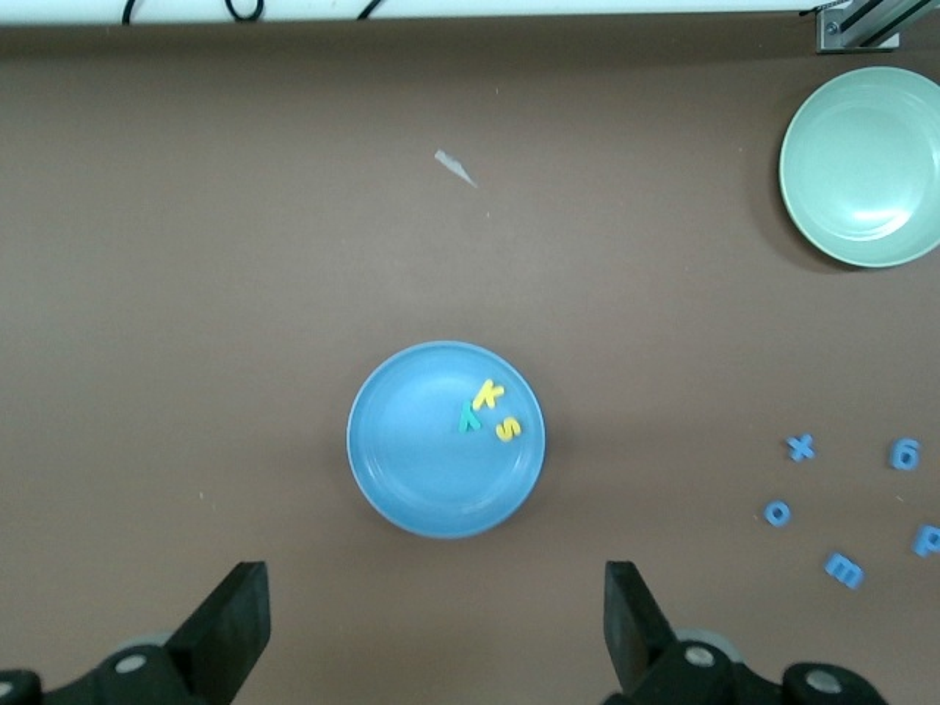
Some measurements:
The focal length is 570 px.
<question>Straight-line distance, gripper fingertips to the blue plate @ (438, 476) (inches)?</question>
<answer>16.9 in</answer>
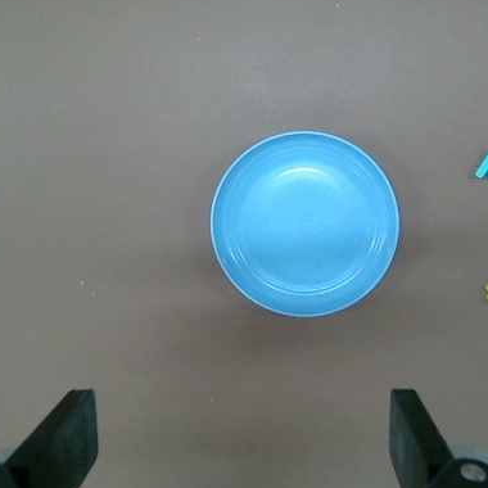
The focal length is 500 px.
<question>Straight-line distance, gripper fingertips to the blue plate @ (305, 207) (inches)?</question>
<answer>15.1 in</answer>
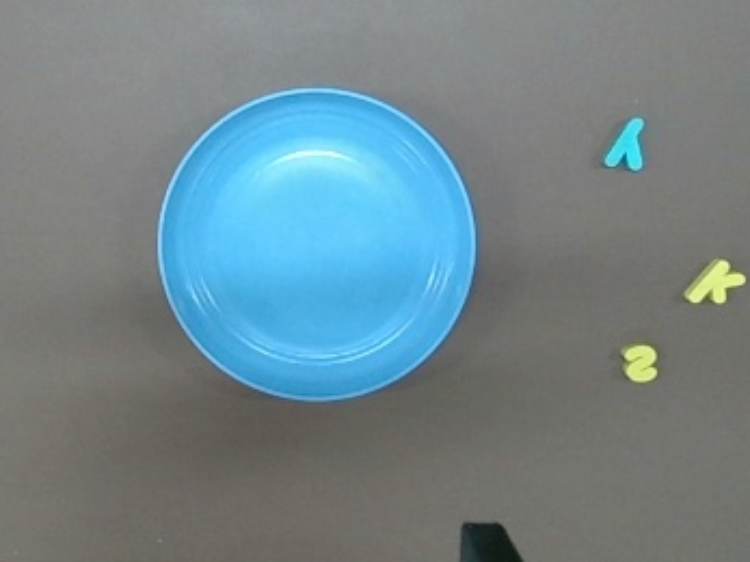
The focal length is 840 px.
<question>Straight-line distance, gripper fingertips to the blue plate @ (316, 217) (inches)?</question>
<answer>15.1 in</answer>
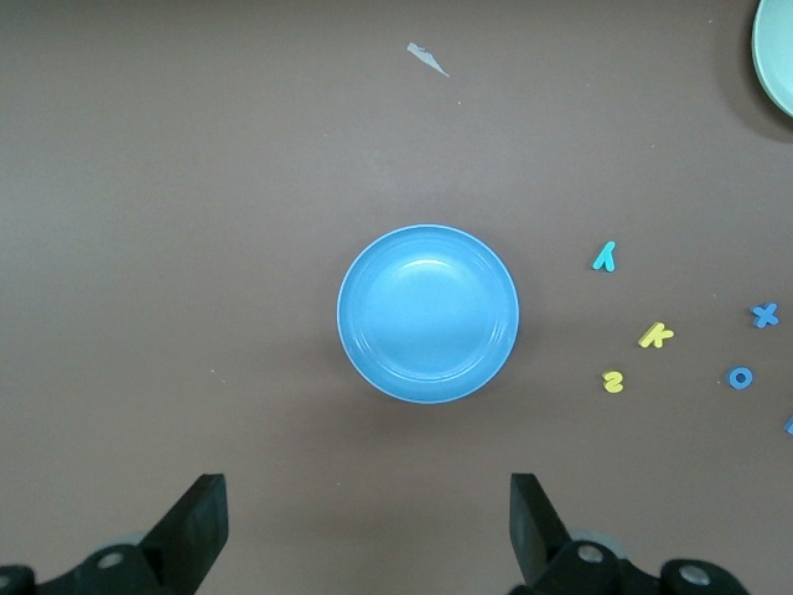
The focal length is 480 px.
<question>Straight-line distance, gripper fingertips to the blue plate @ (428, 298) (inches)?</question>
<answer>15.1 in</answer>
